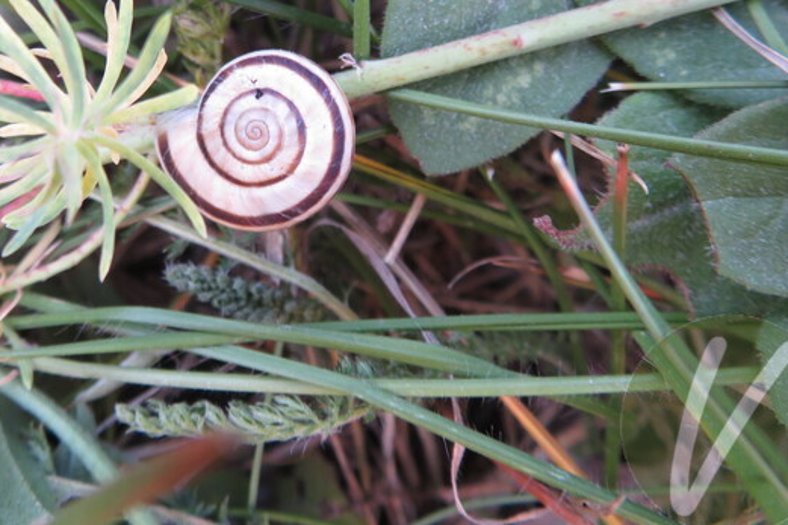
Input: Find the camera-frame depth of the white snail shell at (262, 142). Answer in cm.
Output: Approximately 9 centimeters.
